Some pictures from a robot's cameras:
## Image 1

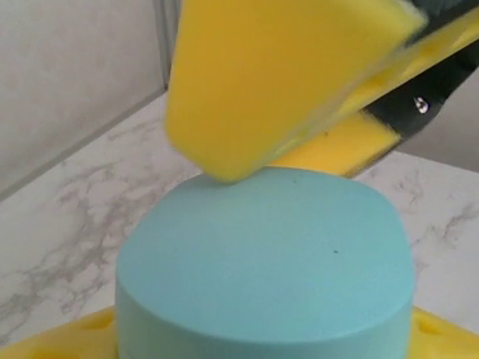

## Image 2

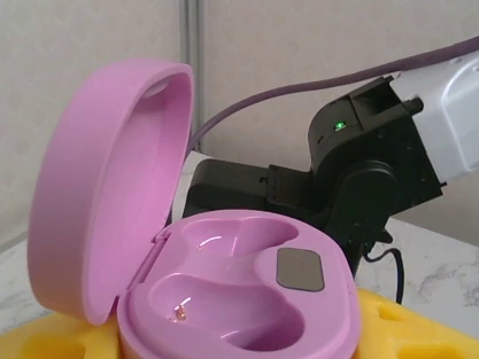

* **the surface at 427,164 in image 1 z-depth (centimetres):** 69
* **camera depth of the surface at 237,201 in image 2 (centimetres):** 28
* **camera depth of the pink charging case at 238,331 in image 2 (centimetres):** 7
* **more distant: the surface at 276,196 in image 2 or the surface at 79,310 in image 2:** surface at 276,196 in image 2
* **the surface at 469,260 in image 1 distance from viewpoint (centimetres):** 54
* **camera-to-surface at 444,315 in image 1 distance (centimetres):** 48
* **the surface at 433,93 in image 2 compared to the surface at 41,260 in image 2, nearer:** surface at 41,260 in image 2
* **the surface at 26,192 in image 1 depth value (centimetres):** 65
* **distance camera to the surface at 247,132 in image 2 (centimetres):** 92
